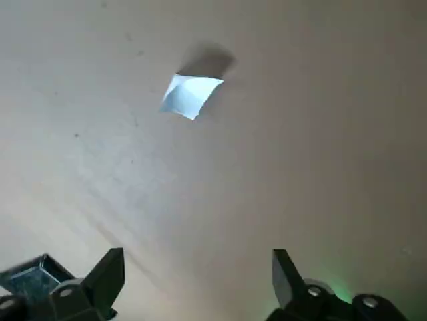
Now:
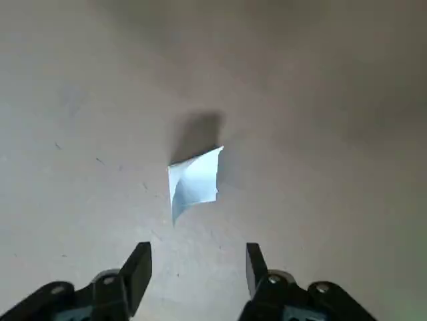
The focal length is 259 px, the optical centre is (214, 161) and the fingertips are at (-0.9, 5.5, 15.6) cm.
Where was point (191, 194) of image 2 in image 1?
[179, 103]
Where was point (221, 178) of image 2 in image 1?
[207, 106]
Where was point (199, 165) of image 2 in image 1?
[198, 83]
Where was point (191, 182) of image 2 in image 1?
[186, 93]
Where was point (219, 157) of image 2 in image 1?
[215, 88]
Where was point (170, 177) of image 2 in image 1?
[173, 80]
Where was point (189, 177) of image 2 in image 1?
[187, 88]
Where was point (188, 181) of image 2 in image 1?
[184, 90]
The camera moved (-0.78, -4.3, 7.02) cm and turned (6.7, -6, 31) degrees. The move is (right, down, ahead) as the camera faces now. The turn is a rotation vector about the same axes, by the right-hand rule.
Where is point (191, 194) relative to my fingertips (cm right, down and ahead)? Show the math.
Match in image 1: (179, 103)
Lens distortion: small
Without the rotation = (179, 103) rotated by (-6.7, 6, -31) degrees = (189, 152)
Parallax in y = 152 - 194 = -42 px
Pixels from centre = 152 - 161 = -9 px
Depth = (focal length * move down - pixels from centre * move ahead) / parallax = (259 * (-4.3) - (-9) * 7.02) / (-42) = (-1113.7 - (-63.18)) / (-42) = -1050.52 / (-42) = 25.0 cm
Right of the camera = (x - centre x) * depth / focal length = (191 - 214) * 25.0 / 259 = -2.2 cm
Down from the camera = (y - centre y) * depth / focal length = (194 - 161) * 25.0 / 259 = 3.2 cm
From the fingertips = (right, down, depth) - fingertips = (-2.2, 3.2, 25.0) - (-0.9, 5.5, 15.6) = (-1.3, -2.3, 9.4) cm
Between the fingers? no
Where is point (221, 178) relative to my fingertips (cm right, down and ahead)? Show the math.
Match in image 1: (207, 106)
Lens distortion: small
Without the rotation = (207, 106) rotated by (-6.7, 6, -31) degrees = (214, 140)
Parallax in y = 140 - 178 = -38 px
Pixels from centre = 140 - 161 = -21 px
Depth = (focal length * move down - pixels from centre * move ahead) / parallax = (259 * (-4.3) - (-21) * 7.02) / (-38) = (-1113.7 - (-147.42)) / (-38) = -966.28 / (-38) = 25.4 cm
Right of the camera = (x - centre x) * depth / focal length = (221 - 214) * 25.4 / 259 = 0.7 cm
Down from the camera = (y - centre y) * depth / focal length = (178 - 161) * 25.4 / 259 = 1.7 cm
From the fingertips = (right, down, depth) - fingertips = (0.7, 1.7, 25.4) - (-0.9, 5.5, 15.6) = (1.6, -3.8, 9.8) cm
Between the fingers? no
